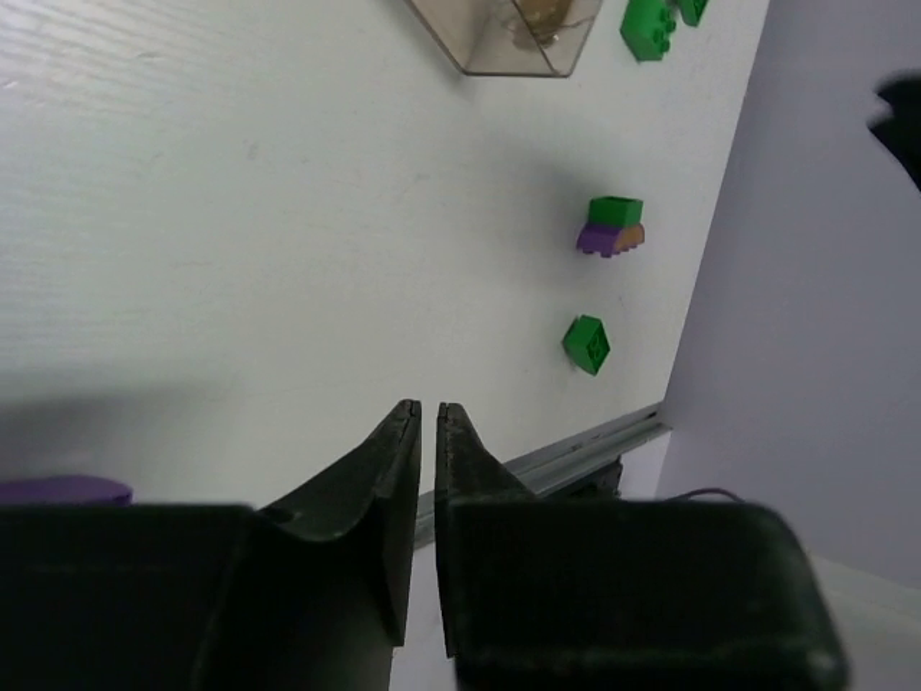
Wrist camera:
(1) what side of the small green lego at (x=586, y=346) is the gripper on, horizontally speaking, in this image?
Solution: left
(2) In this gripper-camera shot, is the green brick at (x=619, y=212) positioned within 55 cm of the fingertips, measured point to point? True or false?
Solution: true
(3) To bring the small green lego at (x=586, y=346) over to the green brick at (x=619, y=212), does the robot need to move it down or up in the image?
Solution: up
